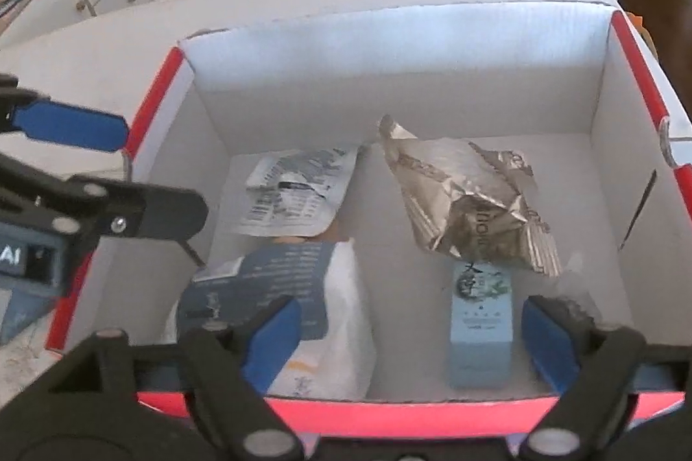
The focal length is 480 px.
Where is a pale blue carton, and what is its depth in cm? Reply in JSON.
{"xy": [481, 327], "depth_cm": 22.3}
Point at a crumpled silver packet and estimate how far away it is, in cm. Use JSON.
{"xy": [464, 195], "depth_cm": 21.6}
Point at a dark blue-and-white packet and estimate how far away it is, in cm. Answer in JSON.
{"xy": [268, 275], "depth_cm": 21.5}
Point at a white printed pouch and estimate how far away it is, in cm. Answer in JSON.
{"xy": [296, 189], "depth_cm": 27.2}
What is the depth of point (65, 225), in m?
0.091
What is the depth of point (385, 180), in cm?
32.7
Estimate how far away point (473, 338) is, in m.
0.220
